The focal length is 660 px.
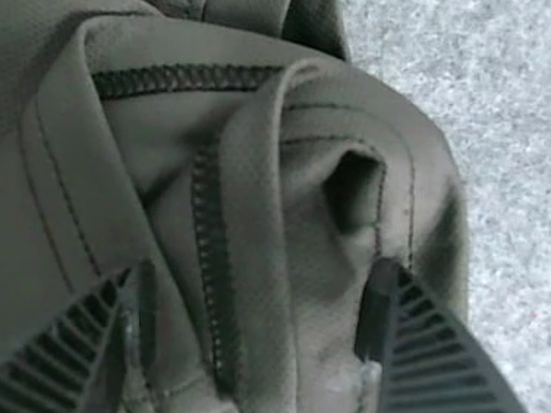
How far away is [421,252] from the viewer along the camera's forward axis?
14.5 cm

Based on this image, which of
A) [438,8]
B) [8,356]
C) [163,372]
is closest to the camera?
[8,356]

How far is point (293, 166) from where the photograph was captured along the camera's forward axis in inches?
5.24

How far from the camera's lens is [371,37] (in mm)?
167

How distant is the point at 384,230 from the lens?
139mm

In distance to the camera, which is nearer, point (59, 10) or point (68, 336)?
point (68, 336)

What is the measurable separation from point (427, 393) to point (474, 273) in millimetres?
80

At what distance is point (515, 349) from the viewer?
0.169 m

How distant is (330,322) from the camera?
0.141 m

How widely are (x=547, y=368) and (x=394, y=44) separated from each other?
0.086 m

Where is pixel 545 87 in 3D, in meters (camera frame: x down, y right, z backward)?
(-0.029, 0.065, -0.167)

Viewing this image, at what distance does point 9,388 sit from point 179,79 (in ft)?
0.234

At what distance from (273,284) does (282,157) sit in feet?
0.083

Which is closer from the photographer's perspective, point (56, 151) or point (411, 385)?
point (411, 385)

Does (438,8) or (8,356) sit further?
(438,8)

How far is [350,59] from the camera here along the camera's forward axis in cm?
16.7

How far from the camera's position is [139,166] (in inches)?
5.25

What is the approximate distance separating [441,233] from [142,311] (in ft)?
0.216

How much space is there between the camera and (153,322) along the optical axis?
12.3 centimetres

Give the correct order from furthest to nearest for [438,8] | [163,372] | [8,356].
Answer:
[438,8]
[163,372]
[8,356]

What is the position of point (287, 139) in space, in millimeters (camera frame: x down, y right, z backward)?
(-13, 3, -134)

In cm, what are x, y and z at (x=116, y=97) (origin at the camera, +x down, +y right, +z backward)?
(-2.3, -3.3, -13.5)
